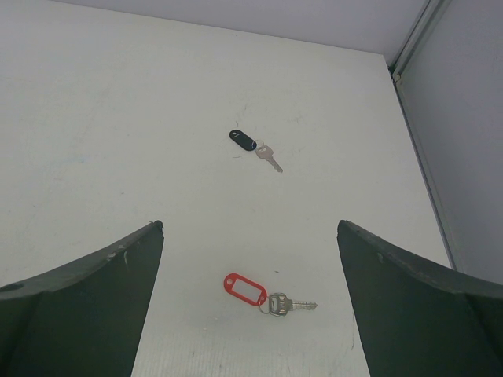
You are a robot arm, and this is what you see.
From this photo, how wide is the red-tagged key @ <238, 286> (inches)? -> Probably around 0.8 in.
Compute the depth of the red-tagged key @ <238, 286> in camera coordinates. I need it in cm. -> Roughly 32.7 cm from the viewpoint.
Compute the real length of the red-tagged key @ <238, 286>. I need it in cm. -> Around 4.8 cm long.
